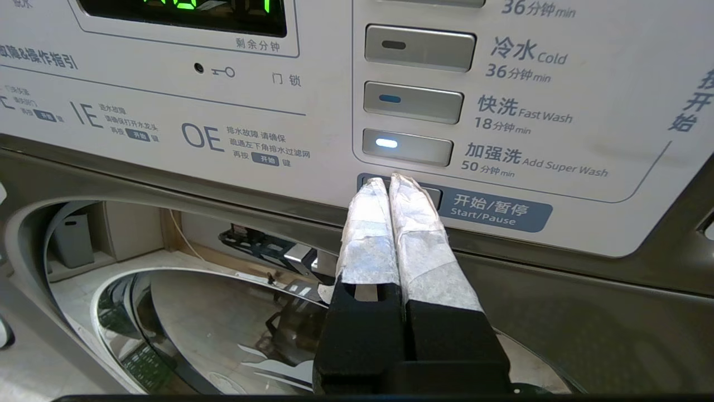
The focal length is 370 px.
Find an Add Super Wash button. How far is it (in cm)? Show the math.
Pixel: (407, 146)
Edges: (362, 141), (450, 154)
Size in pixels = sqrt((450 - 362)**2 + (154 - 141)**2) = 89 px
Real size ~ 3.1 cm
Depth = focal length * real size / size in pixels = 370 * 3.1 / 89 = 12.9 cm
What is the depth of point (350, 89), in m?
0.119
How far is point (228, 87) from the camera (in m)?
0.124
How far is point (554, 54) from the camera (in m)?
0.101
